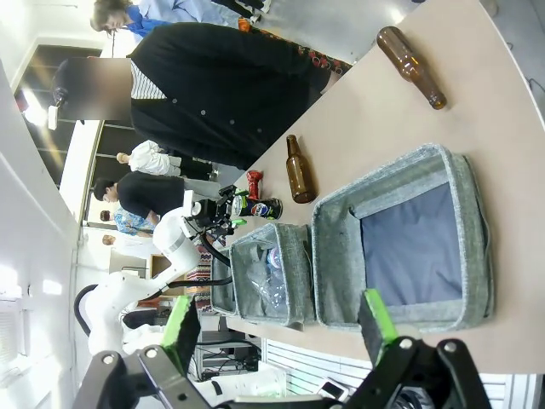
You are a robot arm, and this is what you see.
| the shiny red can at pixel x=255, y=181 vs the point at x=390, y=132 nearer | The point at x=390, y=132. |
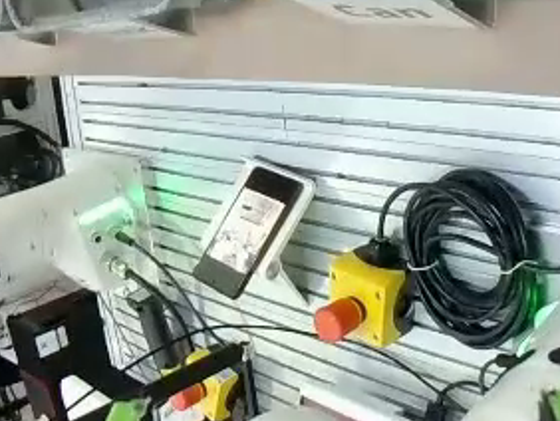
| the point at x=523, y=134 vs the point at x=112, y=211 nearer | The point at x=523, y=134. |
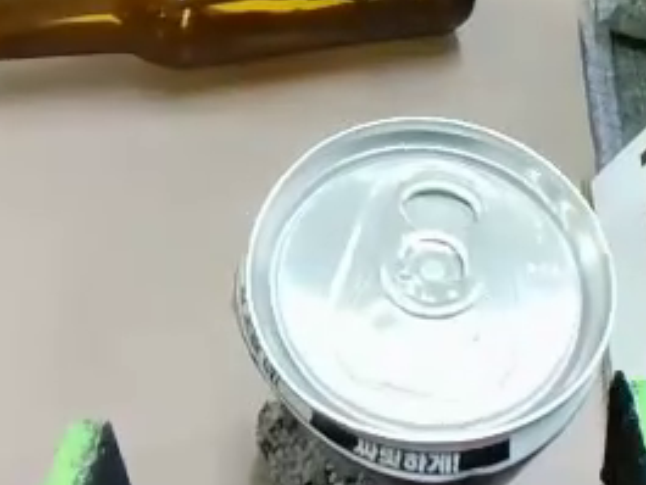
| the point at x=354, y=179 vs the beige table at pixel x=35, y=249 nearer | The point at x=354, y=179. |
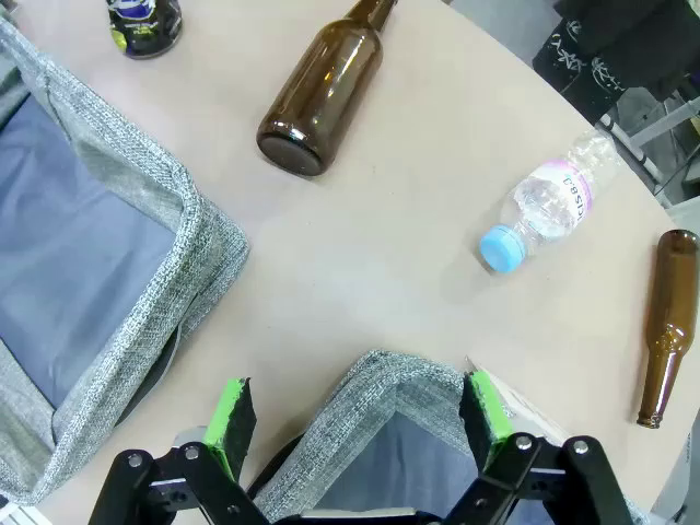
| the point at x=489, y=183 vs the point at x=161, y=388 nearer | The point at x=161, y=388. |
